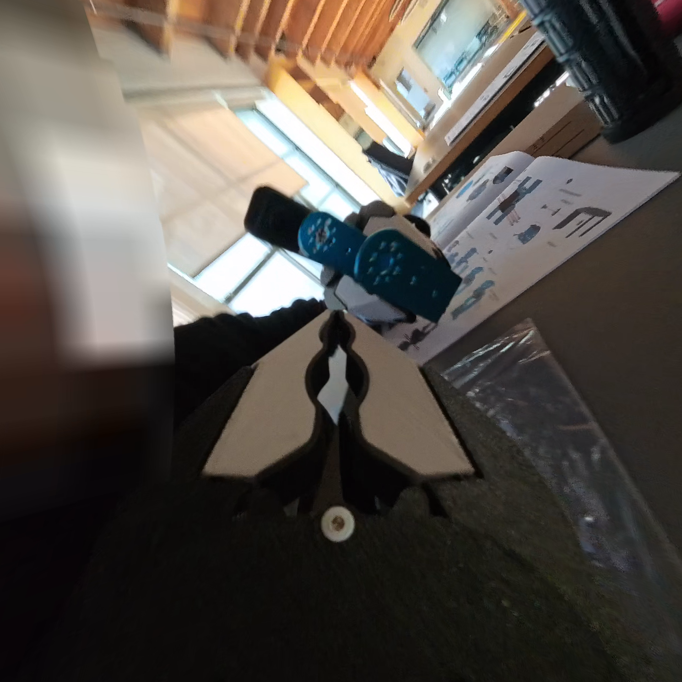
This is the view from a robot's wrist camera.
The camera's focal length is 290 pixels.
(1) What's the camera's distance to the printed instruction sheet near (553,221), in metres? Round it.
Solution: 0.27
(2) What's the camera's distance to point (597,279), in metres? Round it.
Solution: 0.19
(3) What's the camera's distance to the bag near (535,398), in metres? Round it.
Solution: 0.18
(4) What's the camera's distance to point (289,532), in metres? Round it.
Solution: 0.05
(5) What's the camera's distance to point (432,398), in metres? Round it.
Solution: 0.08
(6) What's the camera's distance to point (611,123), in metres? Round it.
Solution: 0.25
